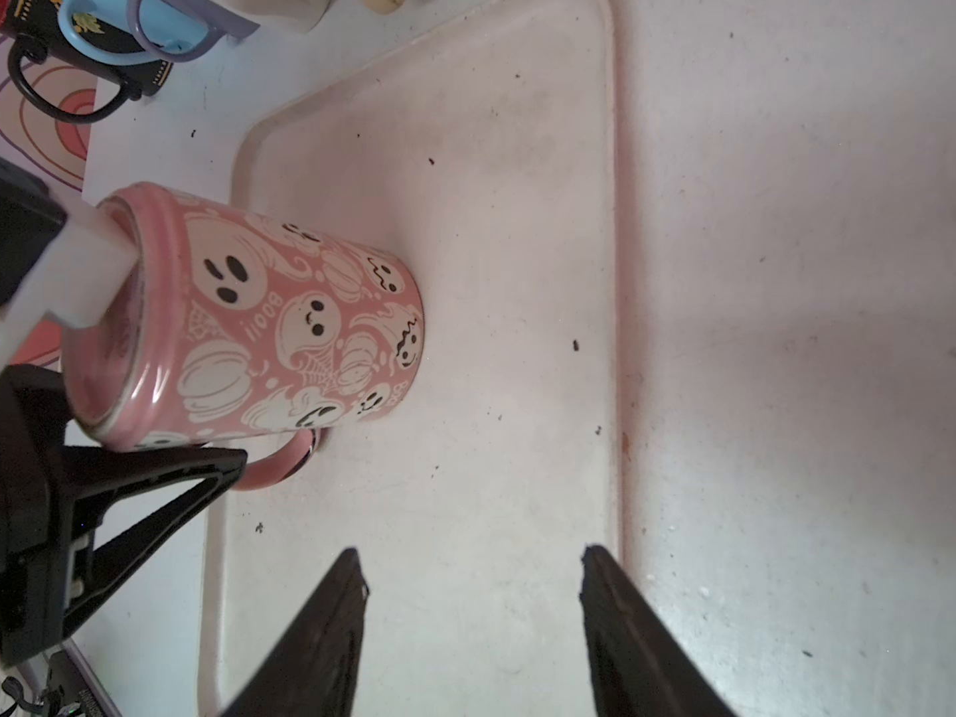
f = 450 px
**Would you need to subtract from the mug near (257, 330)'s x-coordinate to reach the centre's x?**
no

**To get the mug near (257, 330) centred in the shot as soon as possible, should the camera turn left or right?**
left

